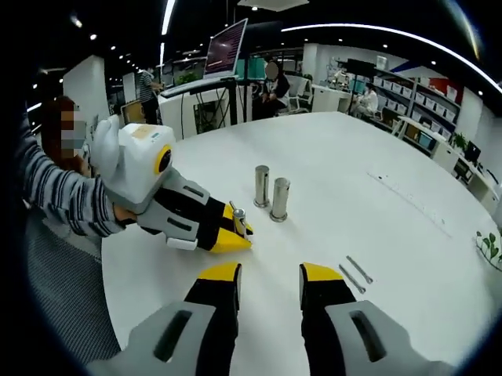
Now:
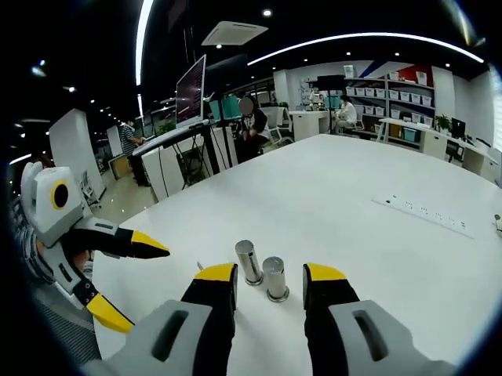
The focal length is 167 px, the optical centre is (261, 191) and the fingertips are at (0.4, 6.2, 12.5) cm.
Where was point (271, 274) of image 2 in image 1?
[278, 187]
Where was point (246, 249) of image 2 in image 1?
[263, 171]
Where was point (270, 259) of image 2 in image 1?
[279, 179]
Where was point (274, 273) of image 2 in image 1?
[281, 187]
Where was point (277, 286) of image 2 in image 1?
[280, 206]
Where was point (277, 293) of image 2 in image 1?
[279, 213]
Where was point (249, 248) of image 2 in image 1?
[265, 171]
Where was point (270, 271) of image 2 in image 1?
[278, 185]
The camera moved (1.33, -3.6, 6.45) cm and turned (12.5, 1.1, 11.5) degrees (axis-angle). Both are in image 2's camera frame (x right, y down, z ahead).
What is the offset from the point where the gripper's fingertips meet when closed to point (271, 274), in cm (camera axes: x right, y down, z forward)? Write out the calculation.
Match in image 1: (278, 187)
Lens distortion: too large to triangulate
Depth: about 13.3 cm
Right of the camera: about 0.9 cm
Down from the camera: about 7.3 cm
Offset = (right, down, depth) - fingertips = (0.9, 7.3, 13.3) - (0.4, 6.2, 12.5) = (0.5, 1.1, 0.8) cm
Between the fingers? maybe
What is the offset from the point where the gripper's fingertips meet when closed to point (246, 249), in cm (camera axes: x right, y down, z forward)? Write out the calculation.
Match in image 1: (263, 171)
Lens distortion: too large to triangulate
Depth: about 15.8 cm
Right of the camera: about -1.4 cm
Down from the camera: about 5.8 cm
Offset = (right, down, depth) - fingertips = (-1.4, 5.8, 15.8) - (0.4, 6.2, 12.5) = (-1.8, -0.4, 3.3) cm
Between the fingers? no
